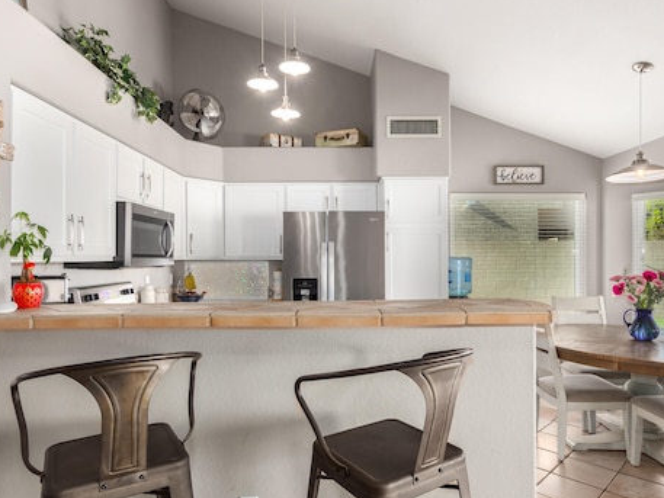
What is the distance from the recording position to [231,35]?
16.2 feet

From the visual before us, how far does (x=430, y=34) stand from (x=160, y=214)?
2.45 metres

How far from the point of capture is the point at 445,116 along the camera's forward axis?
4133 mm

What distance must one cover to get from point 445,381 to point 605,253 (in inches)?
170

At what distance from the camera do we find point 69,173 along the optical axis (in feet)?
7.73

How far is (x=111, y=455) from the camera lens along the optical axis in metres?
1.15

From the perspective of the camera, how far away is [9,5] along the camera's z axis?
1858 millimetres

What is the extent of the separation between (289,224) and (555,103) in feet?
8.34

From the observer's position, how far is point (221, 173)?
4.49m

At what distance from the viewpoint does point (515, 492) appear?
5.11ft

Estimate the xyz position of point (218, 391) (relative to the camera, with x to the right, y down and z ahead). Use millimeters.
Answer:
(-395, 500, 1595)

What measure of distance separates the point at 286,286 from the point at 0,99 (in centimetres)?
260

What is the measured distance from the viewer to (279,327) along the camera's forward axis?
1451 millimetres

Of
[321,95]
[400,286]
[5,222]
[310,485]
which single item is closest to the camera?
[310,485]

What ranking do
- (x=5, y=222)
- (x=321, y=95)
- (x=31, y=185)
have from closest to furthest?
(x=5, y=222), (x=31, y=185), (x=321, y=95)

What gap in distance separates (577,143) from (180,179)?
12.7 ft

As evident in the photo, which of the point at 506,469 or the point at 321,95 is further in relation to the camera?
the point at 321,95

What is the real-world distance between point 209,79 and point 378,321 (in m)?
4.28

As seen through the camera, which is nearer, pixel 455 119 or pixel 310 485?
pixel 310 485

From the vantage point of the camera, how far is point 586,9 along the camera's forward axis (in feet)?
8.81

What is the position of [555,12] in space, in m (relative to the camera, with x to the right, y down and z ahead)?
(1.38, -1.45, 2.80)

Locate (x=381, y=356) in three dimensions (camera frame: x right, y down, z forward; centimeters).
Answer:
(18, 38, 158)

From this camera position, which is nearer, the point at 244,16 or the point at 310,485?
the point at 310,485
